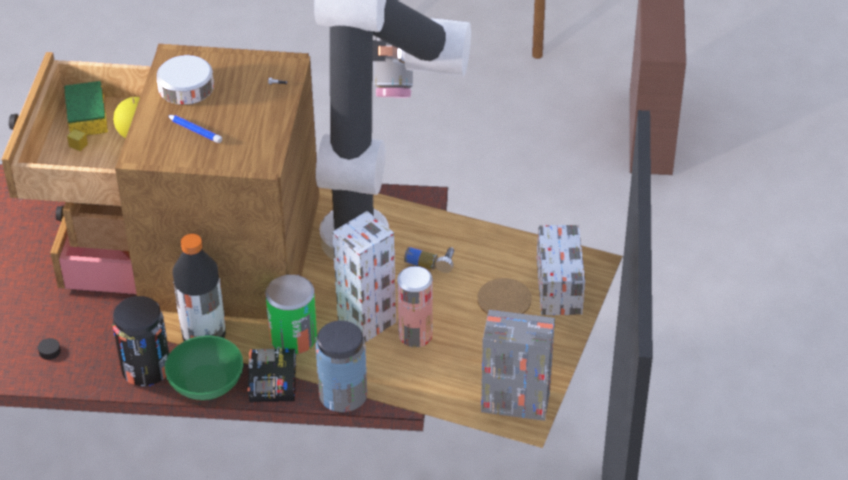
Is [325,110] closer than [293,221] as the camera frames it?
No

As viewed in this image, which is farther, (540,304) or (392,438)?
(392,438)

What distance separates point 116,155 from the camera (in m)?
2.812

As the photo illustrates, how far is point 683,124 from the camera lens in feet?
14.233

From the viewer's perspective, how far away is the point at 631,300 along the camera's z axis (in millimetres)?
2817

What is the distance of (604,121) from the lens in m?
4.348

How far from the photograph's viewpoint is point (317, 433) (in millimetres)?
3663

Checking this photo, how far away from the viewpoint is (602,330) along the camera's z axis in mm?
3860

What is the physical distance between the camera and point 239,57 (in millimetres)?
2835

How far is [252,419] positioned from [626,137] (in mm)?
1819

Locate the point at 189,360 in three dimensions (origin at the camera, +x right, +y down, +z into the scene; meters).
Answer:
(-0.362, 0.186, 2.770)

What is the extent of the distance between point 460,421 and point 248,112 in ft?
1.868

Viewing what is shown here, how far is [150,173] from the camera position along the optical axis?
8.694ft

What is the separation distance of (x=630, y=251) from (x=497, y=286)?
22.8 cm

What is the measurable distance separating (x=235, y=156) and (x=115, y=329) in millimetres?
315

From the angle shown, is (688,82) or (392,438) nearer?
(392,438)

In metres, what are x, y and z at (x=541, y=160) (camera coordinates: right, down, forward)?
(0.278, -0.188, 4.250)
